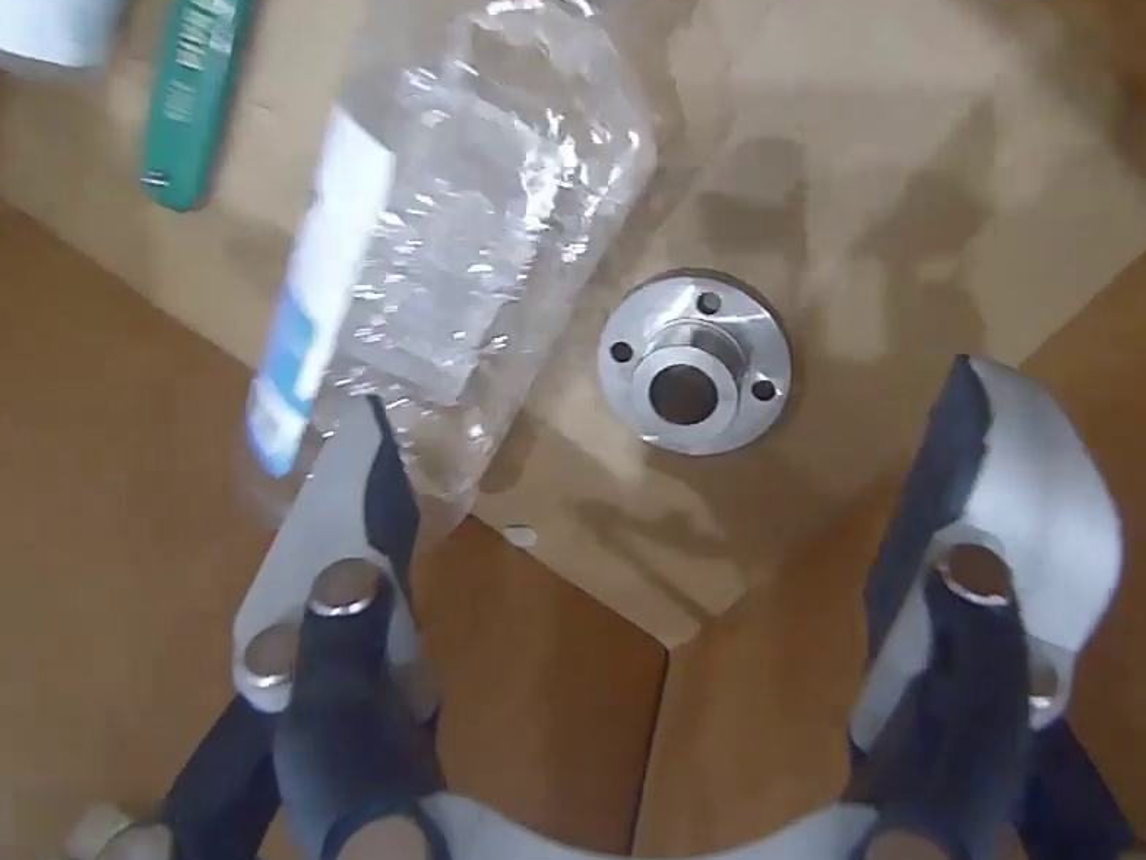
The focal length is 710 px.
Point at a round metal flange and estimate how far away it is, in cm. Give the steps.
Location: (693, 351)
Endpoints: (626, 295), (763, 432)
Size in the image = √((763 − 626)² + (432 − 295)²) = 194 px
Physical size ≈ 5.5 cm
Depth = focal length × physical size / size in the image = 710 × 5.5 / 194 = 20.1 cm
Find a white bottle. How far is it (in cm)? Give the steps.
Location: (486, 158)
Endpoints: (341, 100), (606, 245)
Size in the image = √((606 − 341)² + (245 − 100)²) = 302 px
Physical size ≈ 6.2 cm
Depth = focal length × physical size / size in the image = 710 × 6.2 / 302 = 14.6 cm
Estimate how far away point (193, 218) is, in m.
0.21
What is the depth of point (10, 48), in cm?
16.3
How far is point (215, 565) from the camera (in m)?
0.19
